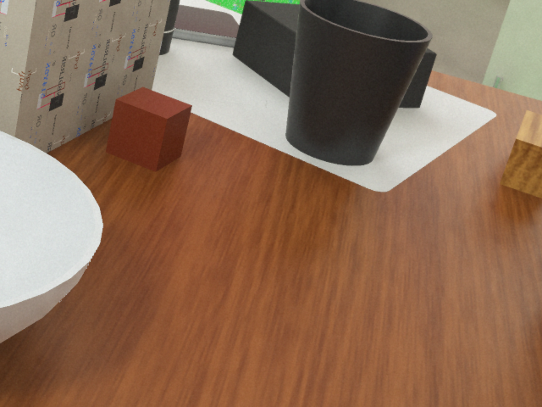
What's the depth to pixel x=337, y=94? Roughly is fine.
Roughly 26 in.
Does the block at x=148, y=128 fall at a range of less than 10 in from the camera? (yes/no)
No.
How far apart, point to point, are the block at x=148, y=128 and pixel x=301, y=265? Roughly is fine.
Roughly 5 in.
I want to know how far pixel x=301, y=265 is from the camera. Roughly is fine.
Roughly 22 in.
what's the real distance pixel x=100, y=19 to pixel x=337, y=94
Roughly is fine.
Roughly 6 in.
Let me know the depth of the cup at x=350, y=77. Roughly is fine.
Roughly 26 in.
So is pixel x=100, y=19 further from the camera than 10 in, would you say? (yes/no)
Yes.
